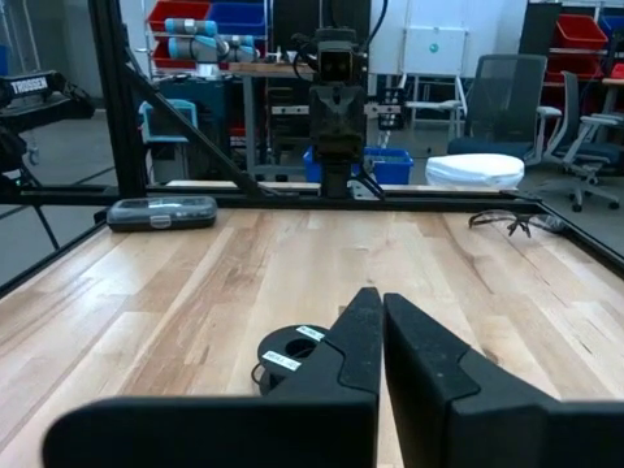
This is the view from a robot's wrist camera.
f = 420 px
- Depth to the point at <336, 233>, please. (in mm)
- 641 mm
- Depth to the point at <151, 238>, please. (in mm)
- 626 mm
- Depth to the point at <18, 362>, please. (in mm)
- 370 mm
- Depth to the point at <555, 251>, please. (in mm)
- 577 mm
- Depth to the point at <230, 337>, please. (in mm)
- 401 mm
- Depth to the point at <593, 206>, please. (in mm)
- 3248 mm
